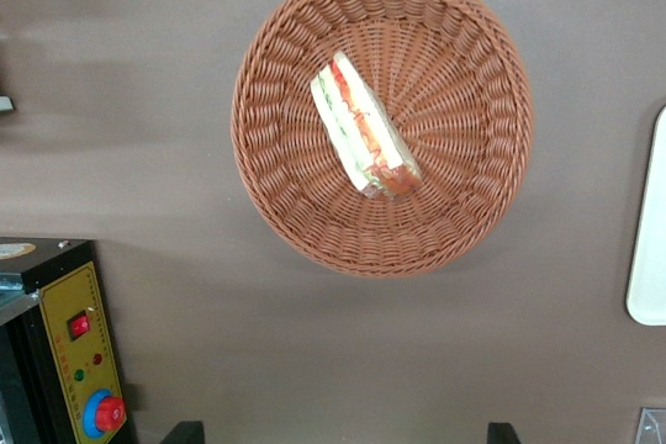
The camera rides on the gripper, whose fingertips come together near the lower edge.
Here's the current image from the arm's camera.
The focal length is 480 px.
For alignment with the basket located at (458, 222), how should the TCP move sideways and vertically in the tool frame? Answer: Right by 3.6 inches; up by 2.0 inches
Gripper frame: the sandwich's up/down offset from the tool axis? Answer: Up by 5.4 inches
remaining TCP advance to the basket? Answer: Approximately 14.3 inches
